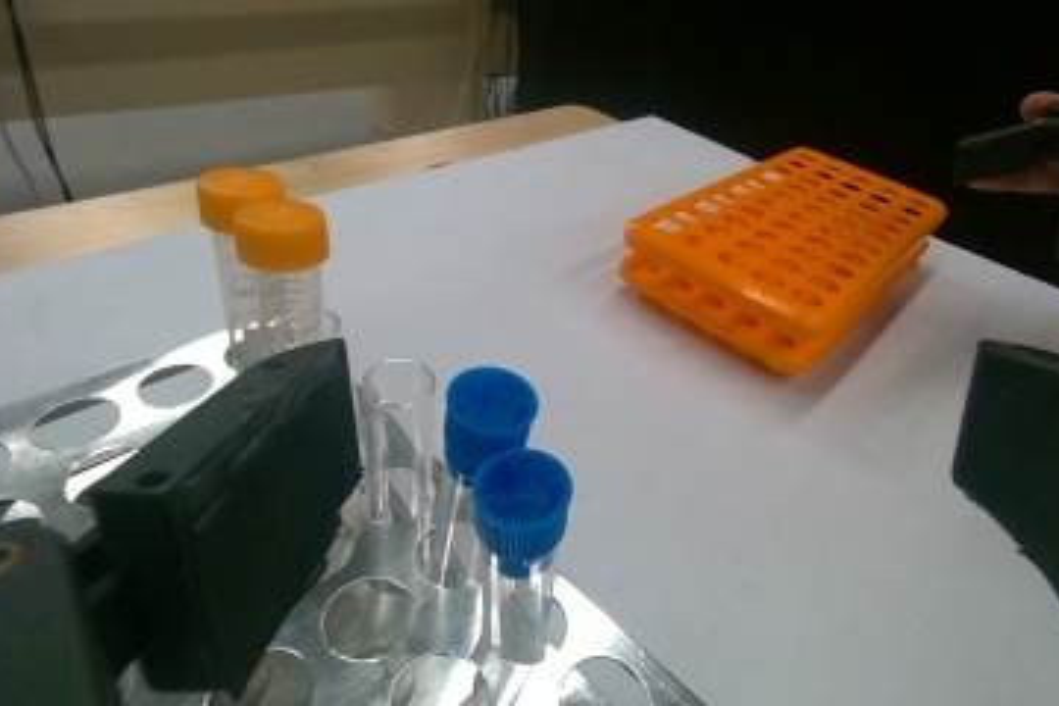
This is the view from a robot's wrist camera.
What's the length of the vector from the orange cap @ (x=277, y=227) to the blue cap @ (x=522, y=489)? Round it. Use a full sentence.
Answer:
The actual distance between the orange cap @ (x=277, y=227) and the blue cap @ (x=522, y=489) is close to 4 inches.
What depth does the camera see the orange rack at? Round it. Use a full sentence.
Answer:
The orange rack appears at a camera distance of 14 inches.
